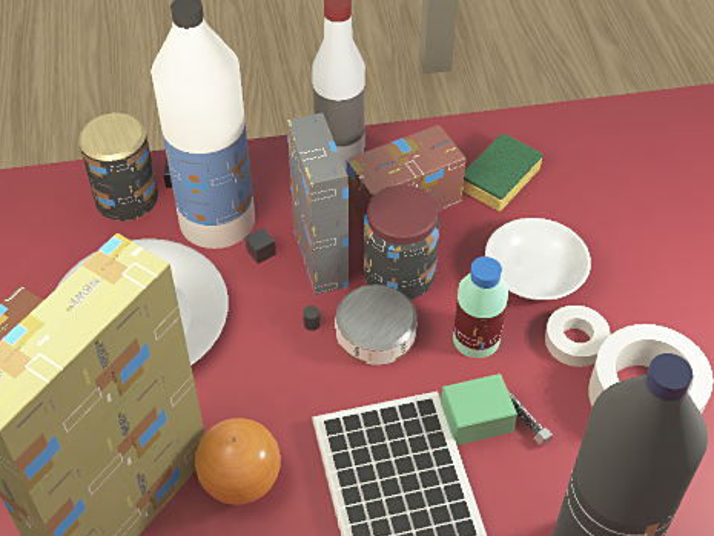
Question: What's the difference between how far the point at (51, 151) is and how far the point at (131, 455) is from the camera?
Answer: 1.575 m

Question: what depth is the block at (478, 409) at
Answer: 1.085 m

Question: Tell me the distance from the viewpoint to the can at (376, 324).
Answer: 1.149 m

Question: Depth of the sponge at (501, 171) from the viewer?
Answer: 1.295 m

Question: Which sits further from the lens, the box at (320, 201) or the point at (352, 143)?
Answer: the point at (352, 143)

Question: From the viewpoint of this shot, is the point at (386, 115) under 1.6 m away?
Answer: no

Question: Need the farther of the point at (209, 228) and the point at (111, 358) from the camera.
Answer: the point at (209, 228)

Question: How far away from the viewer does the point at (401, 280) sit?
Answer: 1.176 m

